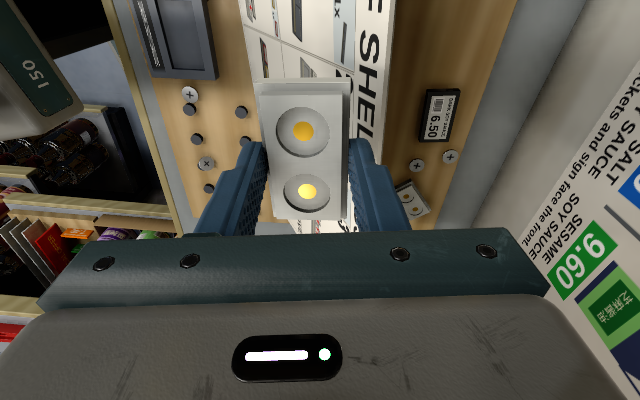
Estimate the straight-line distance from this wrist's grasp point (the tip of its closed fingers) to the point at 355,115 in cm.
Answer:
6.3

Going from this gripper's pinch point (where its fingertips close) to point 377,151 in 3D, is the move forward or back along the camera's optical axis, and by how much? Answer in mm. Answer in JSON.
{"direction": "forward", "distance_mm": 32}

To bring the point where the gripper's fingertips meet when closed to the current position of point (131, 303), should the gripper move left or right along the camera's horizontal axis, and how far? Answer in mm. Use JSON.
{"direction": "left", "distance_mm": 34}

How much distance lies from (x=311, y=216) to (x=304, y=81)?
0.07 m

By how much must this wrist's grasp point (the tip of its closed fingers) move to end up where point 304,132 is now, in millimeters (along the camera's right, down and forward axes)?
(-1, -9, -18)

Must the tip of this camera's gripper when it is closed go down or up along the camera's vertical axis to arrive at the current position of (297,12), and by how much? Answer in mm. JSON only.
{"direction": "up", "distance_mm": 123}

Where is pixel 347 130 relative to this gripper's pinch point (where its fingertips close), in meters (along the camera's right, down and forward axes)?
(0.020, -0.010, -0.017)

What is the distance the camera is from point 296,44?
0.26 metres

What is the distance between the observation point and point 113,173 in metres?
1.51

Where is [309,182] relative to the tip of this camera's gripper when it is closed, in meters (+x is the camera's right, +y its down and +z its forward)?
(0.001, 0.014, -0.001)

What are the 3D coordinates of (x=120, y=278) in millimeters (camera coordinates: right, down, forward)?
(-46, 18, 69)

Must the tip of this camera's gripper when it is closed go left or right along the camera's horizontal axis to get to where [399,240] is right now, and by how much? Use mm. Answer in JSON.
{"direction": "right", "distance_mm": 27}

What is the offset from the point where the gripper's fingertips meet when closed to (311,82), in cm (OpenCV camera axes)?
(0.3, -2.9, -2.8)

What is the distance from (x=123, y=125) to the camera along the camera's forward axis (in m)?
1.43

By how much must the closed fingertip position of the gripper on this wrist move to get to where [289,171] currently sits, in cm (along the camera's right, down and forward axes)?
(-0.9, 0.9, -0.7)

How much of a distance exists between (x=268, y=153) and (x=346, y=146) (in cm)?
3.9

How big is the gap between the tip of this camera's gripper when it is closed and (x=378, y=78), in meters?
0.06

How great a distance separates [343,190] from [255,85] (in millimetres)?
70

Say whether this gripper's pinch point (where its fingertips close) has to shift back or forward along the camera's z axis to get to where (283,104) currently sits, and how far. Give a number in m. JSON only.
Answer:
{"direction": "back", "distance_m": 0.028}

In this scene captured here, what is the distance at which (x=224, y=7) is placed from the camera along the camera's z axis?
378mm
